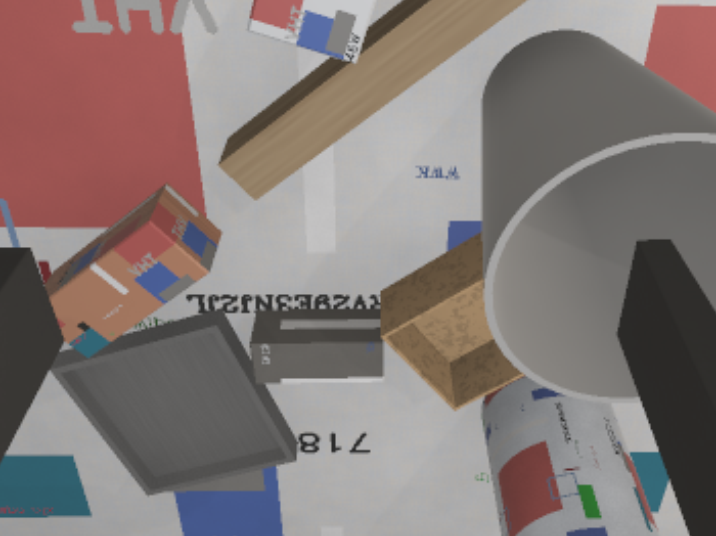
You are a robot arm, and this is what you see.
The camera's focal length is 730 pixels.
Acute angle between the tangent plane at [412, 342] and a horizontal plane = 89°
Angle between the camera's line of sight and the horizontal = 53°
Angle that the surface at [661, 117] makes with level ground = 84°
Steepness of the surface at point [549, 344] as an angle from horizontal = 84°
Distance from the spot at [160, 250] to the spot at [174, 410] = 0.124 metres
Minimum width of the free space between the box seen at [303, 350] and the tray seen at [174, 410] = 0.008 metres
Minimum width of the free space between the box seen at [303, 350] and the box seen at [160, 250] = 0.042 metres
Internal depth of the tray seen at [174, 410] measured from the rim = 0.009 metres
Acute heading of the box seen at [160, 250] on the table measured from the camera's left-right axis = 39°
